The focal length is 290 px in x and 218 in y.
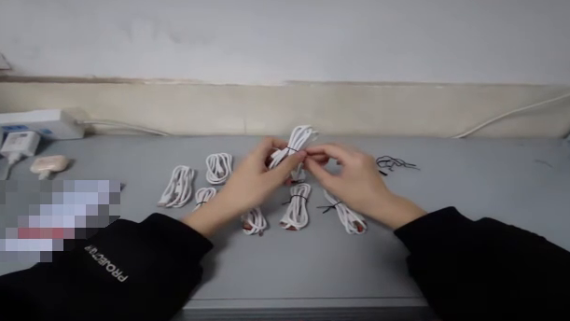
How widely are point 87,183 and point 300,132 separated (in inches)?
11.41

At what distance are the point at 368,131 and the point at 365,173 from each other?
297 mm

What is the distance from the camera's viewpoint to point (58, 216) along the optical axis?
0.349 meters

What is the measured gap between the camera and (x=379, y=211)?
29.2 centimetres

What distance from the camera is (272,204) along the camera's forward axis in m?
0.376

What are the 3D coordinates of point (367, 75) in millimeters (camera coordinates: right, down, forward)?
(137, -185, 498)

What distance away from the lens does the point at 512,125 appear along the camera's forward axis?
569mm

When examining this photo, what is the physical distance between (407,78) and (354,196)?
0.338m

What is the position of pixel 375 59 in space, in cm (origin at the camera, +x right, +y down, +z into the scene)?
(14.4, -21.2, 48.1)

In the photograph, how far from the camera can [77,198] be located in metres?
0.369

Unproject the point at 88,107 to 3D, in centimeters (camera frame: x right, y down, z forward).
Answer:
(-35.5, -12.6, 53.6)

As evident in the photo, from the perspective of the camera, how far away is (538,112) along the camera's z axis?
1.794 ft

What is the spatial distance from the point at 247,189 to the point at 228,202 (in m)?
0.025

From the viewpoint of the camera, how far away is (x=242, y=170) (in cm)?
30.4

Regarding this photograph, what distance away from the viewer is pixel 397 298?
0.855 feet

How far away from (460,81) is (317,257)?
458mm

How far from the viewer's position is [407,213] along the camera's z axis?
0.284m
